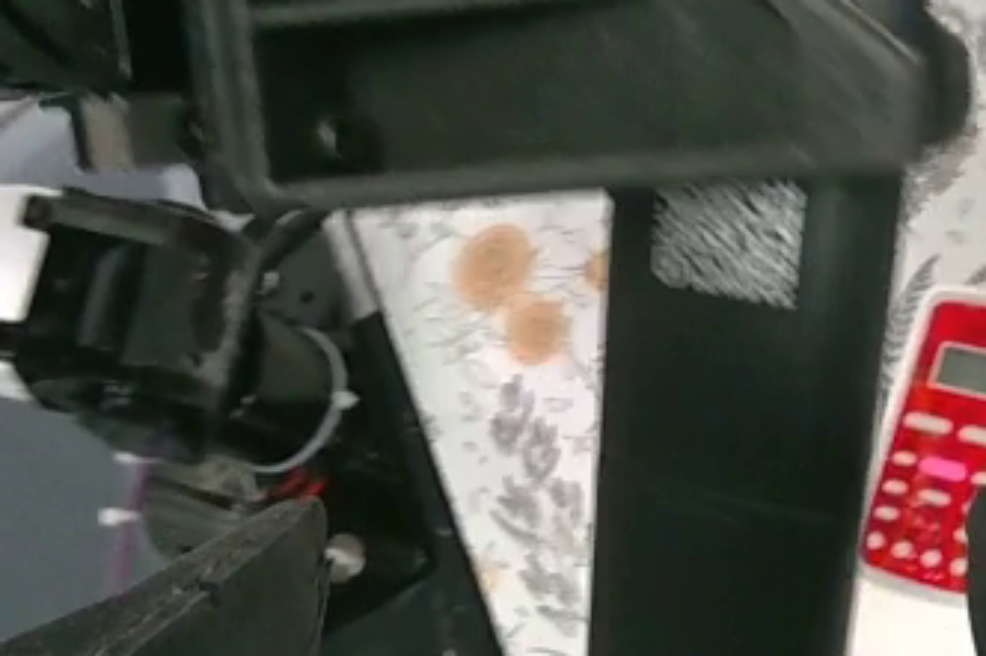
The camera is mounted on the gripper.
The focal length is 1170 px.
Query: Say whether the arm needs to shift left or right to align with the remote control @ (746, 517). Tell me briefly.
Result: Right, judging by the image.
